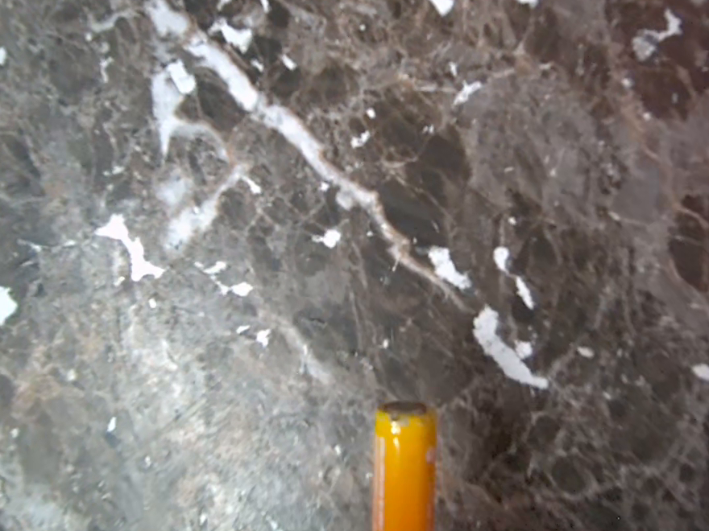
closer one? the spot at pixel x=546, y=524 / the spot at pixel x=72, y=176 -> spot at pixel x=546, y=524
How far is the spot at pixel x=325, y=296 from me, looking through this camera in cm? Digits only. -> 13.0
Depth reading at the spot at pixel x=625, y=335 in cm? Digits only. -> 11.8
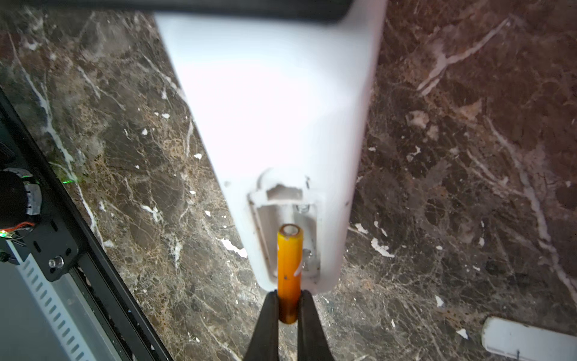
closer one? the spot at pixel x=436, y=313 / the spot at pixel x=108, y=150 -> spot at pixel x=436, y=313
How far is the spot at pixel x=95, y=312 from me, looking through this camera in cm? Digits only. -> 24.6
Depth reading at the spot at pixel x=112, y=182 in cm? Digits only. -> 23.2
